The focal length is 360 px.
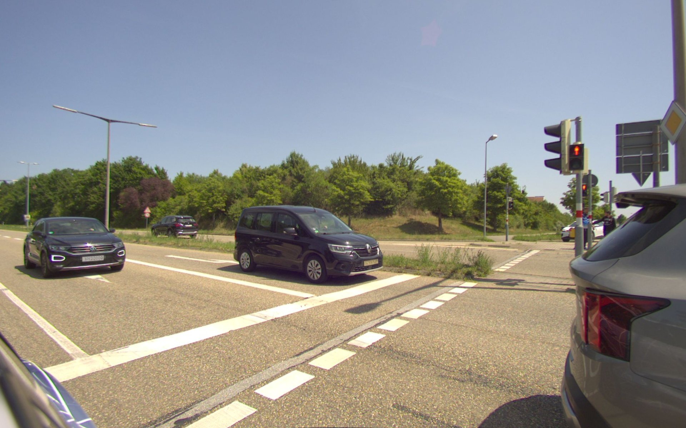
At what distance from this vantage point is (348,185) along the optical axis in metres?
34.2

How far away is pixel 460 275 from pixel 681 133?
4.82 m

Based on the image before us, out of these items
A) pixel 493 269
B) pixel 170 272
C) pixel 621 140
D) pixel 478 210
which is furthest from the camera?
pixel 478 210

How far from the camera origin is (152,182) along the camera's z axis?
5772cm

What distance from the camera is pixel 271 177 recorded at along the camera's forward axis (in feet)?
152

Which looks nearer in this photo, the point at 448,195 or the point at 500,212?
the point at 448,195

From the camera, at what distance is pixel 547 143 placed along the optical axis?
26.0ft

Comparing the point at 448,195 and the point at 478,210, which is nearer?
the point at 448,195

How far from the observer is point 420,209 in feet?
121

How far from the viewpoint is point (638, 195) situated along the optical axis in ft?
5.30

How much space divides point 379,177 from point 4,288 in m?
38.1

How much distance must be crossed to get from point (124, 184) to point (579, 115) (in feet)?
241

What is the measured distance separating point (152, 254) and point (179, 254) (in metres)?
1.09

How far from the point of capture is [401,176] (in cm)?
4266

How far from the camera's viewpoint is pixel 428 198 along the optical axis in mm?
34238

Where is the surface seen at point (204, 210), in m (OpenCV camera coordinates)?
(-17.47, -0.27, 46.94)

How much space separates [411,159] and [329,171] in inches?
428

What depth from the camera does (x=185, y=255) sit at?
1445 centimetres

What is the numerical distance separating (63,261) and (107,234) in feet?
4.89

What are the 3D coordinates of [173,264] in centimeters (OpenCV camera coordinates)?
(-535, 165, 1158)

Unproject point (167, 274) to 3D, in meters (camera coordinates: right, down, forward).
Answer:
(-4.51, 1.59, 9.46)

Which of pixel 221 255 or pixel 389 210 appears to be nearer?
pixel 221 255

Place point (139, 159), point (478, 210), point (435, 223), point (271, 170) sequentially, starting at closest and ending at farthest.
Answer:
point (435, 223), point (478, 210), point (271, 170), point (139, 159)
